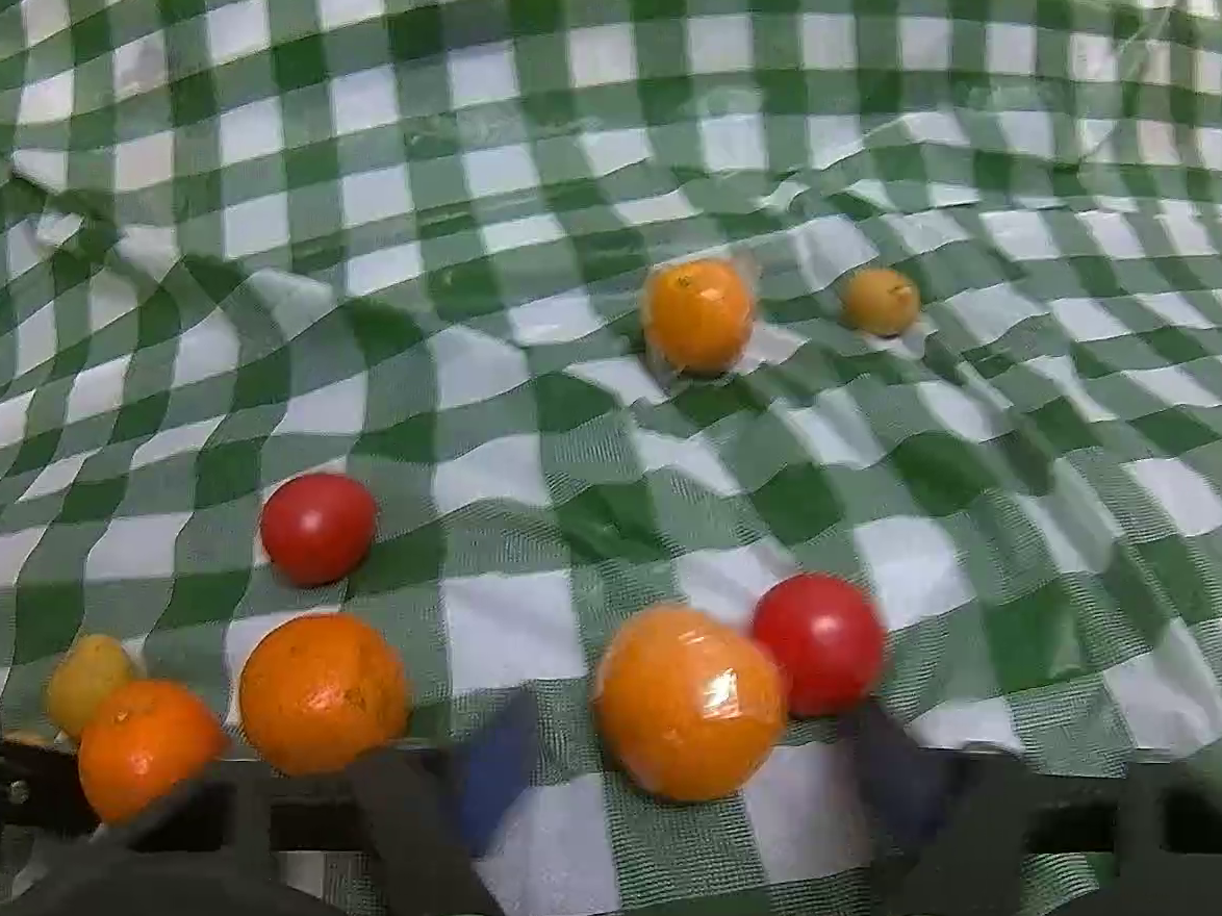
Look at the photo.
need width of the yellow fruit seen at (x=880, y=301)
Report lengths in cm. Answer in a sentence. In reality, the yellow fruit seen at (x=880, y=301) is 2.8 cm wide.
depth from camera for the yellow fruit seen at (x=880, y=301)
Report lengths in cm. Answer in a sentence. In camera coordinates, the yellow fruit seen at (x=880, y=301) has a depth of 26.7 cm.
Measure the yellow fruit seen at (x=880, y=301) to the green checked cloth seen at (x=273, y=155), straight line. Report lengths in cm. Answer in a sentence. The direct distance between the yellow fruit seen at (x=880, y=301) and the green checked cloth seen at (x=273, y=155) works out to 29.5 cm.
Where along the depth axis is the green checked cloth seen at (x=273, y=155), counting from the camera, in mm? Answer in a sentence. The green checked cloth seen at (x=273, y=155) sits 311 mm from the camera.
